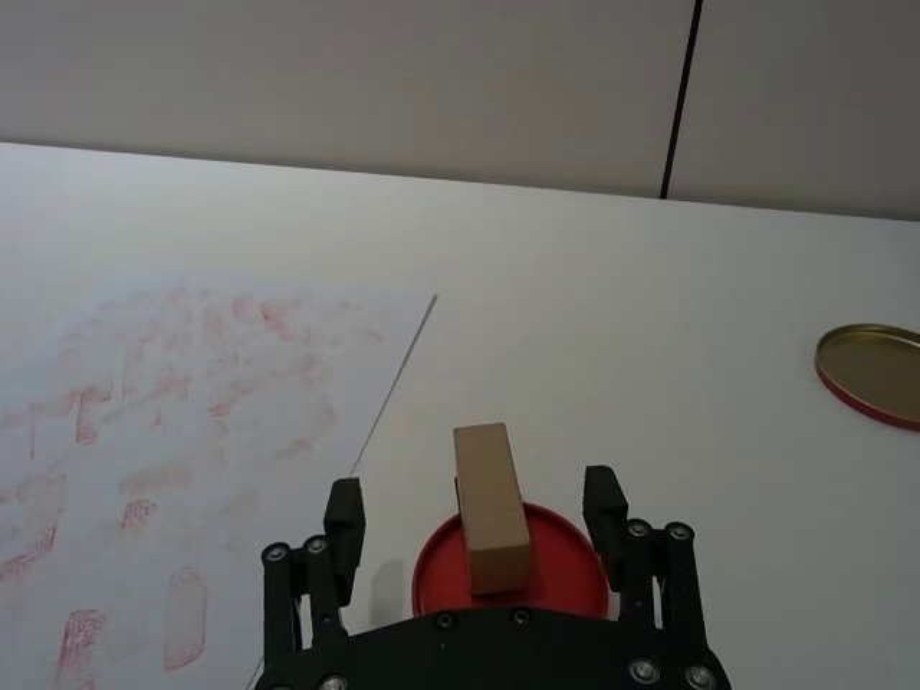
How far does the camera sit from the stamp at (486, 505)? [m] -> 0.175 metres or so.
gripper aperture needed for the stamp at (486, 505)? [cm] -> 1.9 centimetres or so.
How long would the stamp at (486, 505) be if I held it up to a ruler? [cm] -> Best guess, 5.5 centimetres.
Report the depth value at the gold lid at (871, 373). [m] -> Depth: 0.268 metres.
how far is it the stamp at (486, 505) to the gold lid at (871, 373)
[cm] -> Best guess: 21.3 centimetres.
